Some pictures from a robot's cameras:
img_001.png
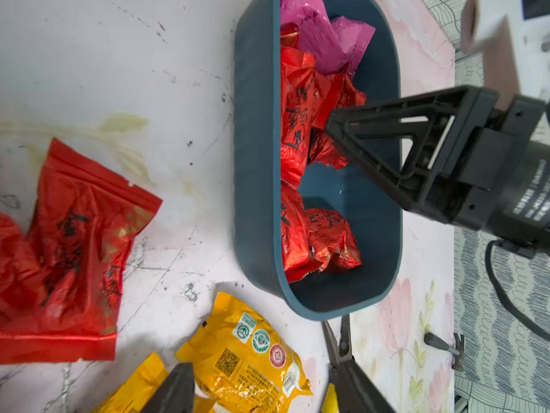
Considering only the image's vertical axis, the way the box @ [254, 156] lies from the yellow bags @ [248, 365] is up.
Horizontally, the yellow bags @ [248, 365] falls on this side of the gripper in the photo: left
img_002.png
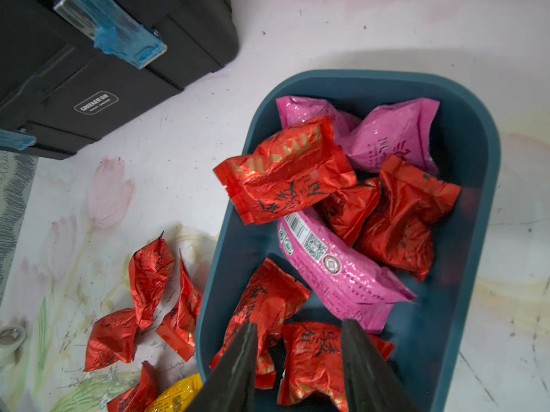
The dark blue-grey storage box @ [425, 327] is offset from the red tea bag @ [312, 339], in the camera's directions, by 0.077 meters to the right, 0.021 meters up and 0.024 meters back.
